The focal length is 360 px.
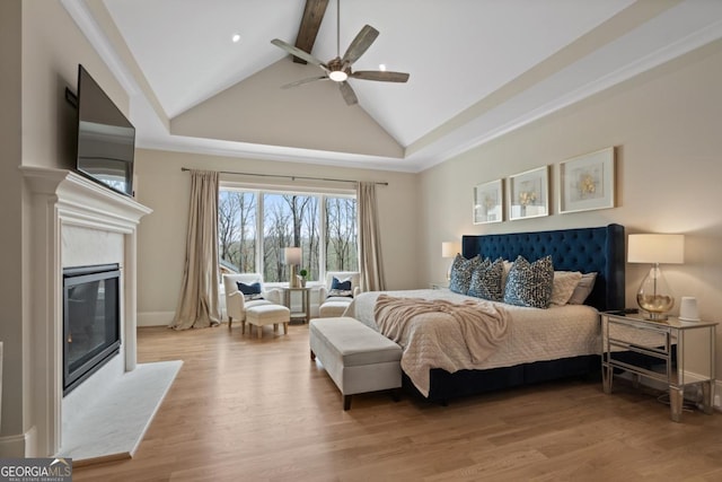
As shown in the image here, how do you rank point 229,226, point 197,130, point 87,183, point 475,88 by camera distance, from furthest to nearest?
point 229,226, point 197,130, point 475,88, point 87,183

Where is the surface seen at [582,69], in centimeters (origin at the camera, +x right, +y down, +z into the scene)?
(200, -154, 323)

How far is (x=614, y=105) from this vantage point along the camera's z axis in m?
3.48

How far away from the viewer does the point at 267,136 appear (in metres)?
5.56

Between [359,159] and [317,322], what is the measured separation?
3549 mm

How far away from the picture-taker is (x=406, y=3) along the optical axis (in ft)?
12.6

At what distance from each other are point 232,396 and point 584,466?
2.50 m

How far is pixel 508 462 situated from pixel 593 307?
6.74 ft

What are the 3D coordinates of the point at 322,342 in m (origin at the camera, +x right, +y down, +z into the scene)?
(-0.37, 0.95, 3.36)

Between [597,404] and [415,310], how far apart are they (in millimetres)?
1570

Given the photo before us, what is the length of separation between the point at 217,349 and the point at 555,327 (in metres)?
3.70

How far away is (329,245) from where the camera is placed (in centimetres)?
683

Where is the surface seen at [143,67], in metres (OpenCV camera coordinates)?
(-2.19, -1.76, 3.62)

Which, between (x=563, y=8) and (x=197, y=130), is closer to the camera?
(x=563, y=8)

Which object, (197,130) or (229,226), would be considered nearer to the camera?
(197,130)

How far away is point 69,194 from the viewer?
2160mm

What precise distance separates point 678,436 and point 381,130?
533cm

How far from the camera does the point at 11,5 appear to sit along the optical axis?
6.21 ft

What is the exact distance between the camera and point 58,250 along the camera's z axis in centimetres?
210

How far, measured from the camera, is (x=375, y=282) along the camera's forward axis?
667 centimetres

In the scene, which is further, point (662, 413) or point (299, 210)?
point (299, 210)

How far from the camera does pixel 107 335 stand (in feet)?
10.3

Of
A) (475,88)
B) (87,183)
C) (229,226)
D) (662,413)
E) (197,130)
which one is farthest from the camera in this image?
(229,226)
